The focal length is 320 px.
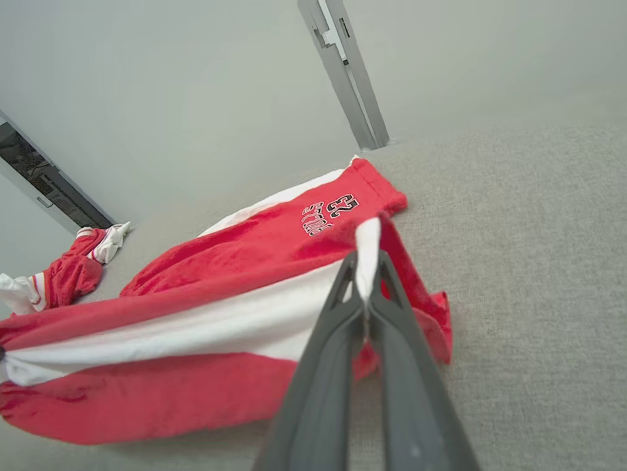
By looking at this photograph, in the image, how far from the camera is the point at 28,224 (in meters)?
0.889

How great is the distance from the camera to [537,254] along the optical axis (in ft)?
0.648

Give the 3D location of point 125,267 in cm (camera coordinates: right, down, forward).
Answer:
(-27.3, 4.8, 50.5)

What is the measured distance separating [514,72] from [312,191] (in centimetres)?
48.7

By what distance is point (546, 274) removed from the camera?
18.5 centimetres

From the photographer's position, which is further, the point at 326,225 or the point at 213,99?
the point at 213,99

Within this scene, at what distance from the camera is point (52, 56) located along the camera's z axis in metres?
0.831

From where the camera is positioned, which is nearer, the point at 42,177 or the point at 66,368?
the point at 66,368

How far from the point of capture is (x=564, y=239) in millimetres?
195

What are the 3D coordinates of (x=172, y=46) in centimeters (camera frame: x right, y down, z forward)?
(-30.4, -41.1, 72.7)

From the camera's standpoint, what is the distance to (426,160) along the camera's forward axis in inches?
13.58

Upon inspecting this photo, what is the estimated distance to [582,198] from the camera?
21.1 cm

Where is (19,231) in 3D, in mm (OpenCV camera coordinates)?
(-733, -9, 871)

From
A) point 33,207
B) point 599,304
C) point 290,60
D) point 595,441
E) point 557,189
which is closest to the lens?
point 595,441

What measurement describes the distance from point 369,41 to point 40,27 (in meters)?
0.771

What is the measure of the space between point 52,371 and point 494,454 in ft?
0.841

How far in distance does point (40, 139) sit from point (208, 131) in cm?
58.9

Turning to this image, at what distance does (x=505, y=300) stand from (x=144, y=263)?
45.8 centimetres

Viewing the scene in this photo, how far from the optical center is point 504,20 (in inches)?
20.18

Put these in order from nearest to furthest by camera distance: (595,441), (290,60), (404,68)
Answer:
(595,441), (404,68), (290,60)

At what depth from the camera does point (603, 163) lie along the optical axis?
225 millimetres

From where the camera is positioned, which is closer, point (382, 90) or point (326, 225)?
point (326, 225)

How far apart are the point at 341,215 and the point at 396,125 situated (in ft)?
1.549
